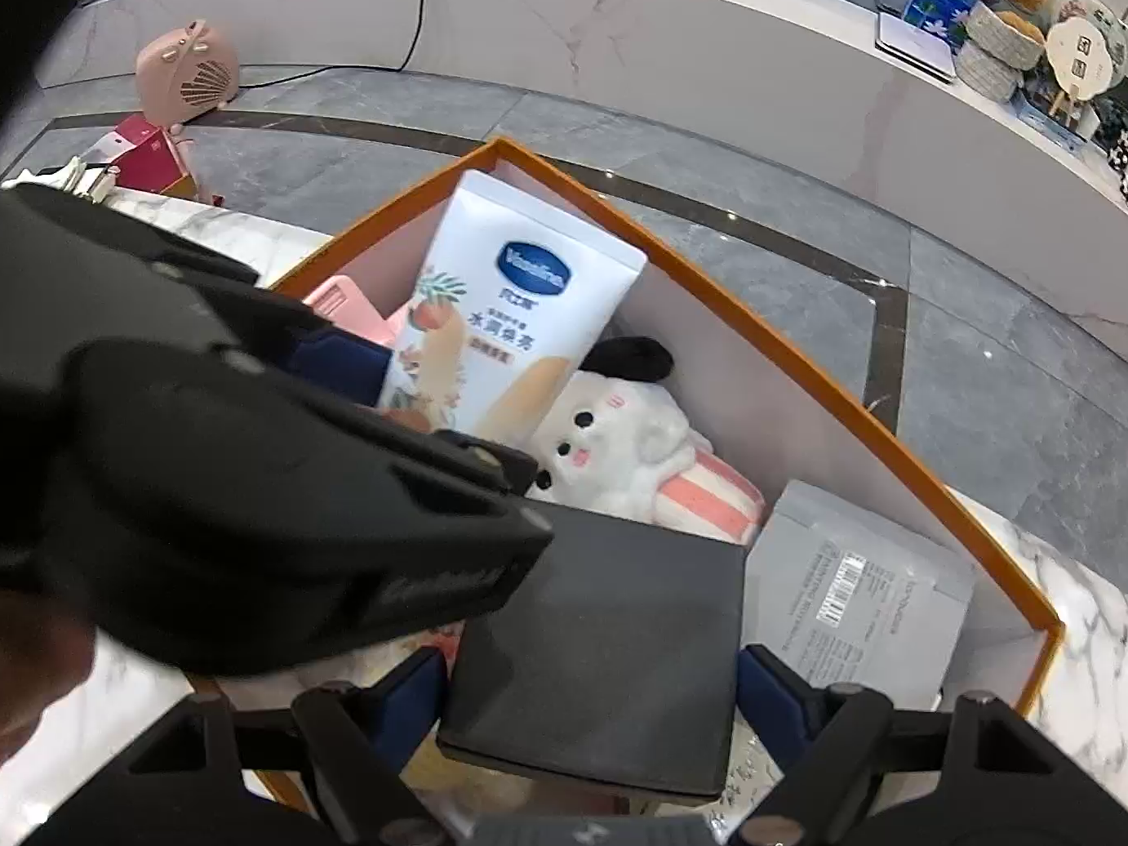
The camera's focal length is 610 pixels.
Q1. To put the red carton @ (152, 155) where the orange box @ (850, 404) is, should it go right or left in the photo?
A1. Right.

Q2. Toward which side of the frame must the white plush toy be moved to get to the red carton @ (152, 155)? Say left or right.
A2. Left.

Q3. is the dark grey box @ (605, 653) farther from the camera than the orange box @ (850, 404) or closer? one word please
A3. Closer.

